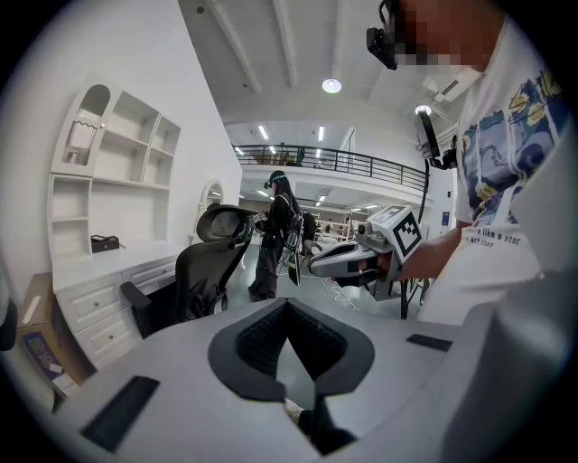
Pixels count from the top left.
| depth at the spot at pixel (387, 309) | 1.6 meters |
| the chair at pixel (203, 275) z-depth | 0.5 meters |
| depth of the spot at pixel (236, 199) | 2.8 meters |
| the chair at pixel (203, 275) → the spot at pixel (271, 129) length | 7.1 meters |
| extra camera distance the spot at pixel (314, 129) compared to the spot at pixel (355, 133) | 1.0 meters |
